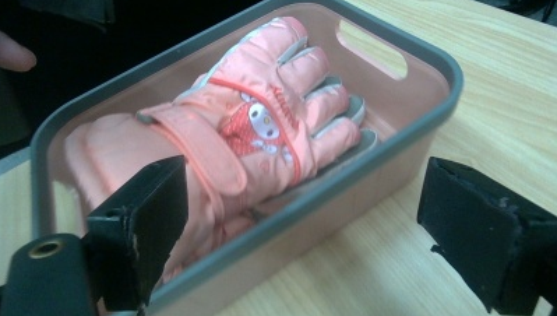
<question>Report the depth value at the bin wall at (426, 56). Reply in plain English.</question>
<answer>19.8 centimetres.</answer>
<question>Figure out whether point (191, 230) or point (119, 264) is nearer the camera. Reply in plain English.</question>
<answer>The closer one is point (119, 264).</answer>
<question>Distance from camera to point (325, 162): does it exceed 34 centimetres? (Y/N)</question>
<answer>N</answer>
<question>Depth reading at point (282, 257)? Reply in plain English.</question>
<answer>Around 20.1 centimetres.</answer>
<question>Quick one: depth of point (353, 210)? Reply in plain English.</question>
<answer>I'd say 21.6 centimetres.</answer>
